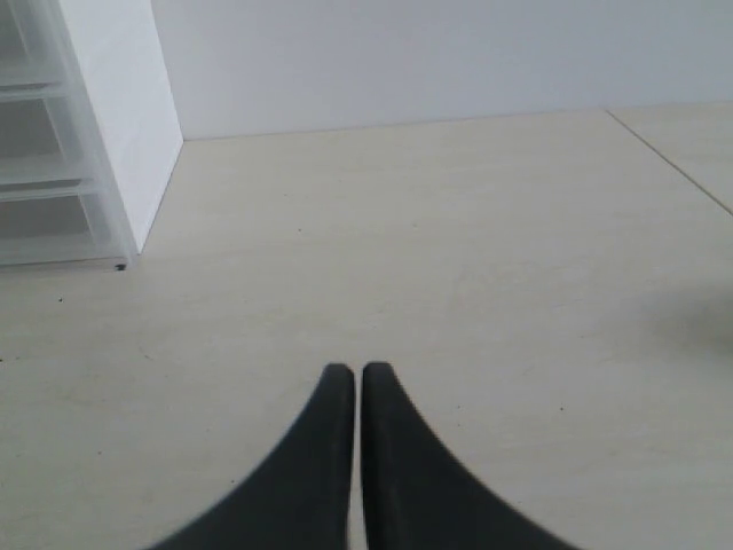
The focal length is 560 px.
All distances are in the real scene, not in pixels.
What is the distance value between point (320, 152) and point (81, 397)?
0.37m

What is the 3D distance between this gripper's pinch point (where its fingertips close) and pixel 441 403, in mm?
229

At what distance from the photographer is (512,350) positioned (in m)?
0.37

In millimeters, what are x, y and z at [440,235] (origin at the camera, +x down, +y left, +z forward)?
(-14, -65, 485)

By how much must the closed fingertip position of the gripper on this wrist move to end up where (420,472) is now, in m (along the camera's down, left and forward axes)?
(-0.002, -0.008, -0.043)

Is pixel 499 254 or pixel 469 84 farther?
pixel 469 84

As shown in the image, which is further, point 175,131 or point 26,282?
point 175,131

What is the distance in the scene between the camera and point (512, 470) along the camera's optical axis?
0.30 meters

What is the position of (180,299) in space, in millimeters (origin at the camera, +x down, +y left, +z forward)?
(36, 139, 427)

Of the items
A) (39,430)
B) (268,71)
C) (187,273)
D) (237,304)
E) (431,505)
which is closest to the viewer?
(431,505)

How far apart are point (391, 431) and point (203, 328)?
1.096 ft

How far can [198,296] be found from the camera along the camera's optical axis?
0.43 metres

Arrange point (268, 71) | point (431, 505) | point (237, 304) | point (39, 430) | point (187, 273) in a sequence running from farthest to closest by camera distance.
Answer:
point (268, 71), point (187, 273), point (237, 304), point (39, 430), point (431, 505)

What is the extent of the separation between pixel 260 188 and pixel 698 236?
394mm

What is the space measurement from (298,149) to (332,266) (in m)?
0.23

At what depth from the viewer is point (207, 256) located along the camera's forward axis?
47.2 cm

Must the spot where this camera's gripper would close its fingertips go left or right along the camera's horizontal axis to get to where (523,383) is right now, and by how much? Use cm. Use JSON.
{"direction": "right", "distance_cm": 9.8}

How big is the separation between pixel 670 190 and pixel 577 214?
103mm

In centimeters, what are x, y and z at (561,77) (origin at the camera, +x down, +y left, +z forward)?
(-20.3, -22.9, 66.1)

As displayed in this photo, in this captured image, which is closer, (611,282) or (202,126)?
(611,282)

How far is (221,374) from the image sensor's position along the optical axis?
36.3 centimetres

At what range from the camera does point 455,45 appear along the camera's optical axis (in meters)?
0.63

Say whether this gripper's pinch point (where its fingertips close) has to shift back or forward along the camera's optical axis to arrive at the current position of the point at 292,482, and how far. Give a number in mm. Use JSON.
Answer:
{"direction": "back", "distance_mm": 47}

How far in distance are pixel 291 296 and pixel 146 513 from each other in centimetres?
17.7

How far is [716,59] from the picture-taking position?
0.66 metres

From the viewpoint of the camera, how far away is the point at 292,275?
1.462 feet

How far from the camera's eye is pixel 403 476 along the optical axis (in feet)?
0.25
